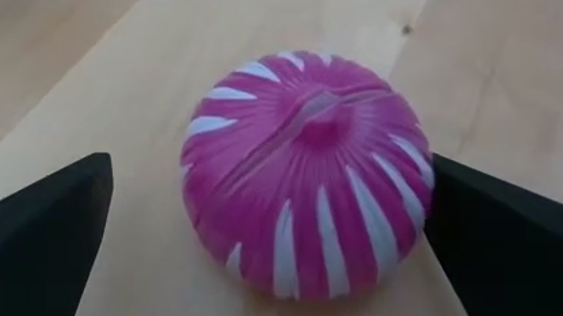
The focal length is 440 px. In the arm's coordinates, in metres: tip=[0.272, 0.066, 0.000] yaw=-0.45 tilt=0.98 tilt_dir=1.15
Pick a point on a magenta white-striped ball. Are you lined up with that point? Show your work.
Magenta white-striped ball: at (307, 174)
Spot straight below the gripper: (265, 175)
Offset right in the picture: about 0.006 m
Offset up in the picture: about -0.013 m
Picture right, in the arm's axes = (cos(yaw), sin(yaw)) = (cos(-0.45), sin(-0.45)) = (0.900, -0.435)
Picture up, in the arm's axes = (-sin(yaw), cos(yaw)) = (0.435, 0.900)
Move = offset right * picture right + offset up * picture up = 0.006 * (0.900, -0.435) + (-0.013) * (0.435, 0.900) = (0.000, -0.014) m
Goal = tip + move = (0.272, 0.066) + (0.000, -0.014) = (0.272, 0.052) m
Length of the move = sqrt(0.000^2 + (-0.014)^2) = 0.014 m
Lined up (within 0.02 m)? 0.014 < 0.02, so yes
